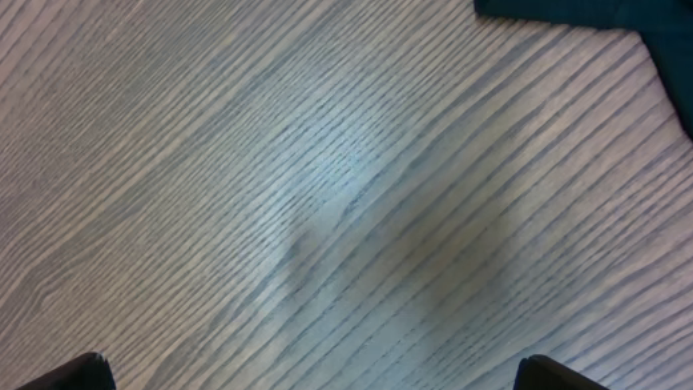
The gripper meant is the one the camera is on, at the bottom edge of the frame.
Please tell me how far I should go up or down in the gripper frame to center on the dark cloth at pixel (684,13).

7.5 cm up

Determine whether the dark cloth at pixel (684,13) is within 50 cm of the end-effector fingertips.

Yes

